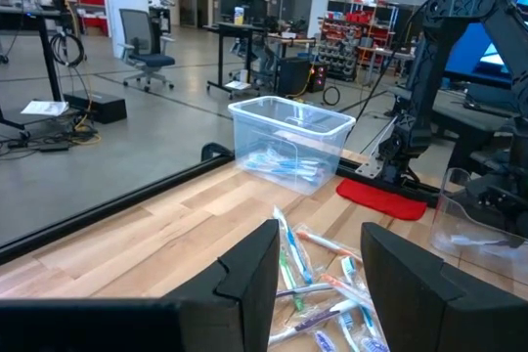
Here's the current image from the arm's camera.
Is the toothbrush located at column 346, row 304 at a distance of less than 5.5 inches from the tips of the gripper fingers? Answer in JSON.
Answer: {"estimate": false}
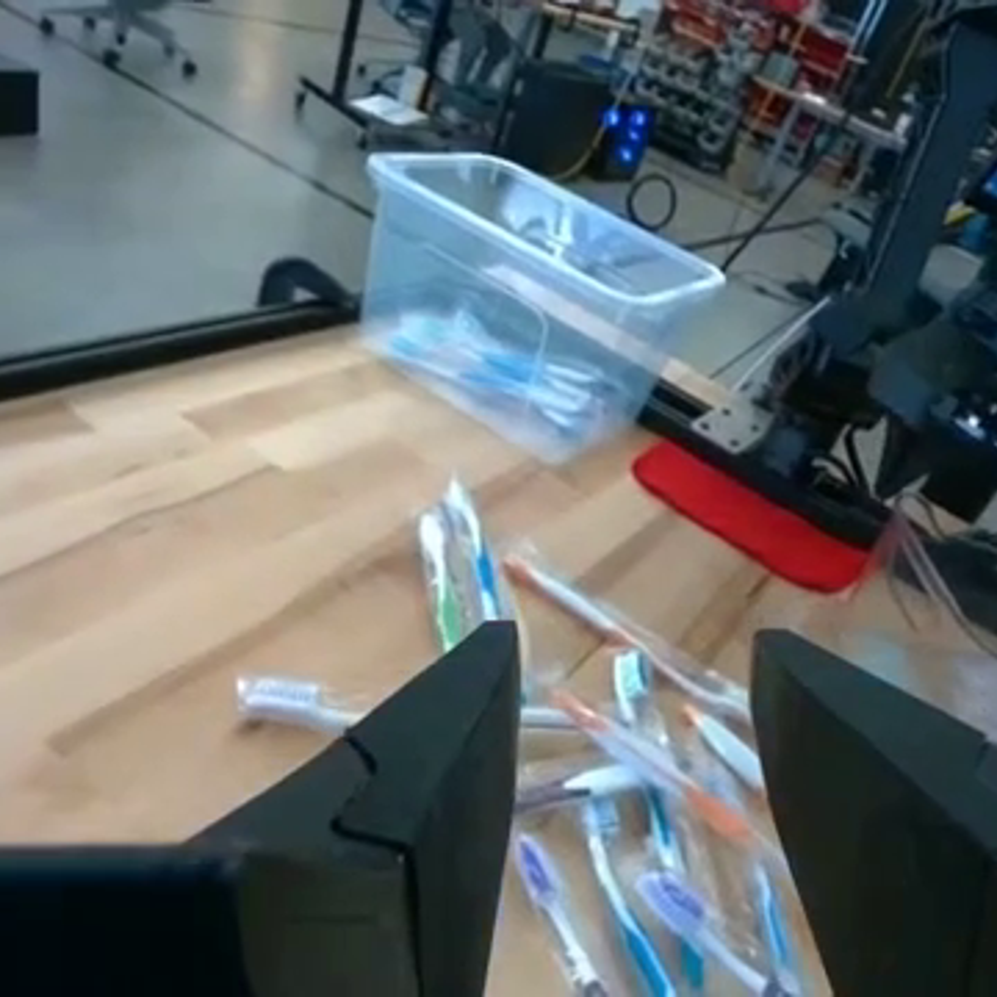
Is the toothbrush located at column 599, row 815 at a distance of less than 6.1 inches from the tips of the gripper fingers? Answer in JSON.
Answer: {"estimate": false}
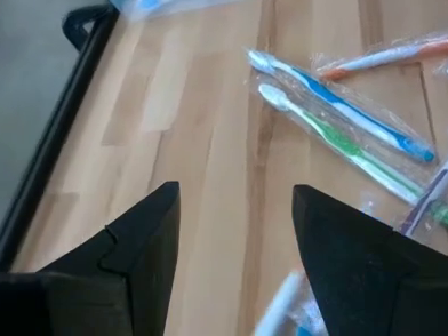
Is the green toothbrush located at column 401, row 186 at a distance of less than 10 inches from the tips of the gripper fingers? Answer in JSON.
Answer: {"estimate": true}
